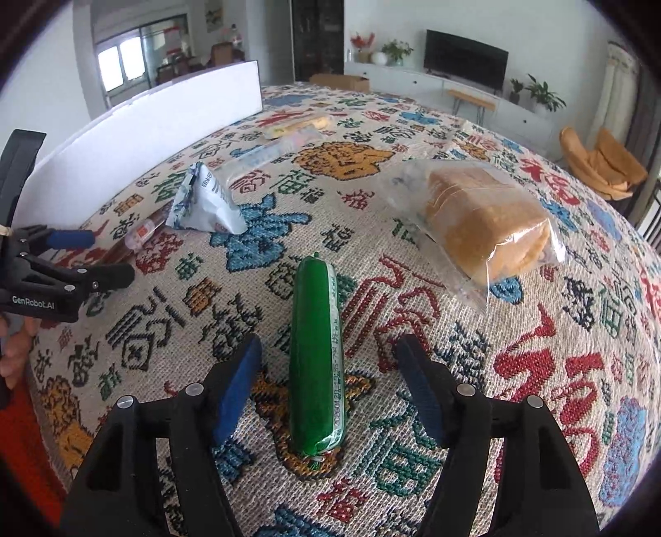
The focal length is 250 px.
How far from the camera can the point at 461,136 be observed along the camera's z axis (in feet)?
0.98

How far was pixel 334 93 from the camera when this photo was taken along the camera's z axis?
1.488 ft

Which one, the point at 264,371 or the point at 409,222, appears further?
the point at 409,222

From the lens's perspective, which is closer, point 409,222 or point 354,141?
point 409,222

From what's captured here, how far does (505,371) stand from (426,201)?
104 millimetres

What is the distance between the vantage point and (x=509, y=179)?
0.13m

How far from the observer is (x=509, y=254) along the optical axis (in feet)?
0.37

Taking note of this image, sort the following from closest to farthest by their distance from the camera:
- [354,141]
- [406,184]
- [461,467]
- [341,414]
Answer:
[461,467]
[341,414]
[406,184]
[354,141]

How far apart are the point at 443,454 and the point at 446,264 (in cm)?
11.2

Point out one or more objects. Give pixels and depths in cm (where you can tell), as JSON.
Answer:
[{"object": "patterned tablecloth", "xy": [537, 372]}, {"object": "green sausage", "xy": [316, 351], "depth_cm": 9.8}]

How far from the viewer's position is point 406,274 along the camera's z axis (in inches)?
5.79

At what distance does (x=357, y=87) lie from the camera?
2.14m

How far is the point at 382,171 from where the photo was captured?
0.726 feet

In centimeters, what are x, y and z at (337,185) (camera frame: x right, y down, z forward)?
(0.9, -7.5, 20.7)

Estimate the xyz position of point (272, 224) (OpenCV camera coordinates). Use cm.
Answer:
(-3.8, -3.4, 17.6)

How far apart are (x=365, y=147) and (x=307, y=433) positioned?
0.27 meters

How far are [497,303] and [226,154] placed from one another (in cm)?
30.2

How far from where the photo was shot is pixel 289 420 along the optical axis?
8.8 centimetres
